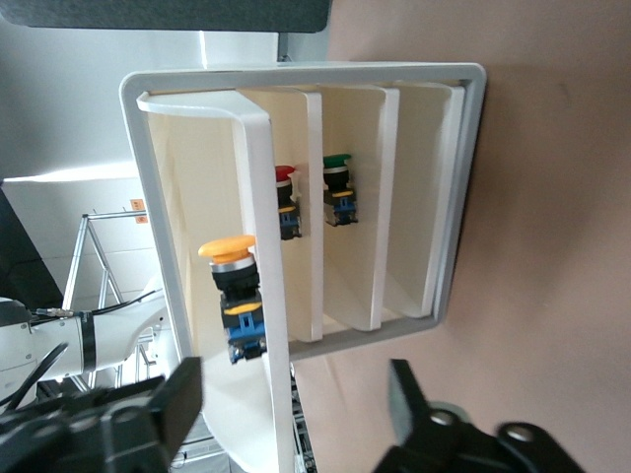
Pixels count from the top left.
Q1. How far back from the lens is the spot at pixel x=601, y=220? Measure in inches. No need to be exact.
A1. 10 inches

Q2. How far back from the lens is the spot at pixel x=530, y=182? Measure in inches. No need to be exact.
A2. 12 inches

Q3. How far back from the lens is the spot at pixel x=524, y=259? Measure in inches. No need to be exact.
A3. 13 inches

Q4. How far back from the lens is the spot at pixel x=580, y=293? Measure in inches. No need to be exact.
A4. 11 inches

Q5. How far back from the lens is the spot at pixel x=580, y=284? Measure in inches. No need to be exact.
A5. 11 inches

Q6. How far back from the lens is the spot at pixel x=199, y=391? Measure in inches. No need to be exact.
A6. 6 inches

